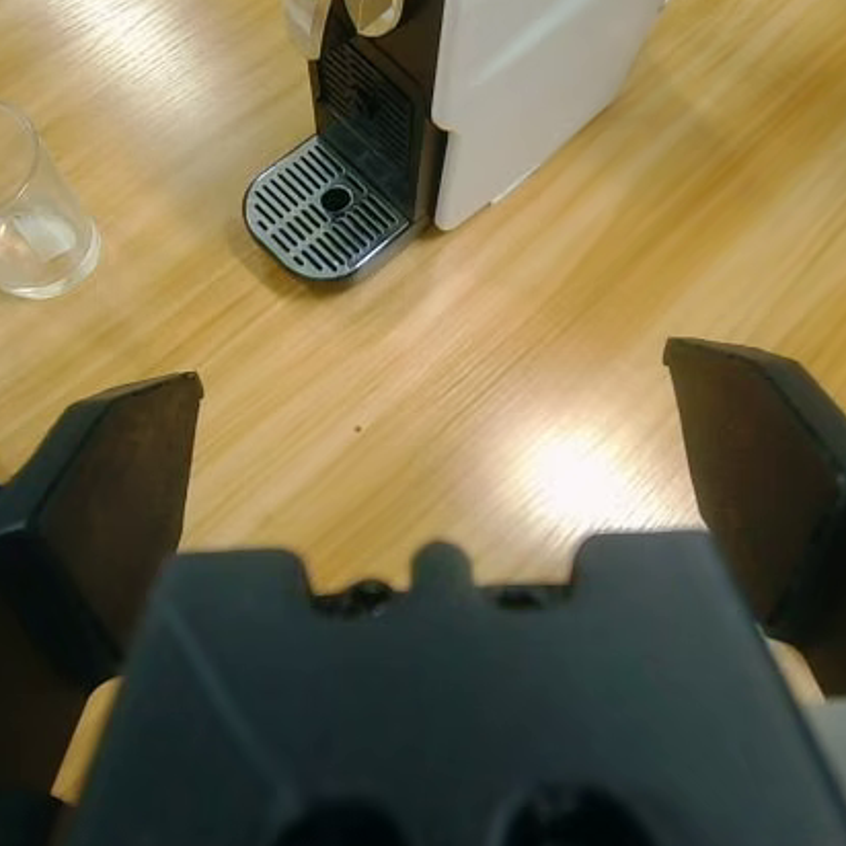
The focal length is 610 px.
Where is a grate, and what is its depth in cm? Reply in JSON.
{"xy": [315, 214], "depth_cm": 36.0}
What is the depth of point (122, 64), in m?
0.40
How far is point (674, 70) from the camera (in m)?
0.45
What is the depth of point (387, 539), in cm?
34.2
